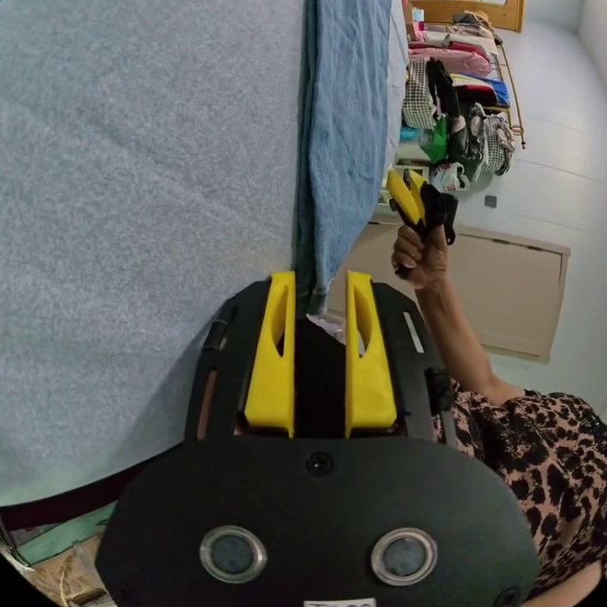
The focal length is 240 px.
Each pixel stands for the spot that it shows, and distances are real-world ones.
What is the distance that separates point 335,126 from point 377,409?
21.4cm

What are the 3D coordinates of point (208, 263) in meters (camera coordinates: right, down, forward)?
(-0.047, -0.019, 0.112)

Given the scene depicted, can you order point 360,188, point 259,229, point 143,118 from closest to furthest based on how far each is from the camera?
point 143,118 → point 259,229 → point 360,188

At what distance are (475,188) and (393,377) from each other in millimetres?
2201

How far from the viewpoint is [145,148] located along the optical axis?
0.218 feet

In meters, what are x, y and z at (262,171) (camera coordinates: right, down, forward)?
(-0.025, -0.077, 0.125)

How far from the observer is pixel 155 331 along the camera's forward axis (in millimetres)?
94

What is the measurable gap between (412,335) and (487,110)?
2.22 m

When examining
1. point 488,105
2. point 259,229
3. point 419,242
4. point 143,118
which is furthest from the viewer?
point 488,105

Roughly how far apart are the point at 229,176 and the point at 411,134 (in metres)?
1.70

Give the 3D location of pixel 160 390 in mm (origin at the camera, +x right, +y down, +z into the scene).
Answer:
(-70, 43, 100)

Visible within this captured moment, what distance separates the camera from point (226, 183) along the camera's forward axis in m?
0.11

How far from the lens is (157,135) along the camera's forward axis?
0.07 m

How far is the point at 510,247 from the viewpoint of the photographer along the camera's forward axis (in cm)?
141.7

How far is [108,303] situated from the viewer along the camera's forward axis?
72 millimetres

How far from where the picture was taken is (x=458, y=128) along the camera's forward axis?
43.11 inches

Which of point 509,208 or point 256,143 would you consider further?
point 509,208

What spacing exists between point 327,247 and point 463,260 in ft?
6.41

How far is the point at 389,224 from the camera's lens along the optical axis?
1868mm

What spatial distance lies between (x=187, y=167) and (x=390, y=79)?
412 millimetres

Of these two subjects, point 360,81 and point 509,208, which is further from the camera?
point 509,208

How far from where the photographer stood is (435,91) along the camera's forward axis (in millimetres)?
870

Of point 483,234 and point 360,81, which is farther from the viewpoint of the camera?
point 483,234
